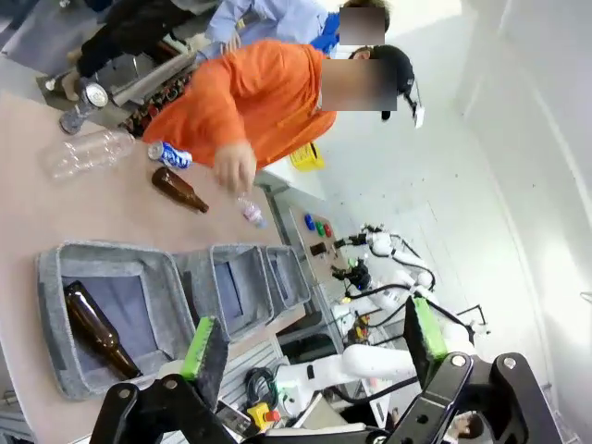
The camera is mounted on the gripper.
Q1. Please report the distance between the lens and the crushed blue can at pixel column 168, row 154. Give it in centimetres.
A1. It's 81.9 cm away.

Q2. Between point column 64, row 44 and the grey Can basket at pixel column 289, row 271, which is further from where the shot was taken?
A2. Point column 64, row 44, I'd say.

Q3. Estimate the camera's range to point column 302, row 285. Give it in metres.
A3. Its depth is about 1.297 m.

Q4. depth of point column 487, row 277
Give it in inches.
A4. Around 134.0 in.

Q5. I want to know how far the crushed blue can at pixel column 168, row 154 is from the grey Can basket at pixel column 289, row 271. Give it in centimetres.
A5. I'd say 68.4 cm.

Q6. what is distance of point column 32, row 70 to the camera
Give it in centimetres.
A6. 131.9 cm, roughly.

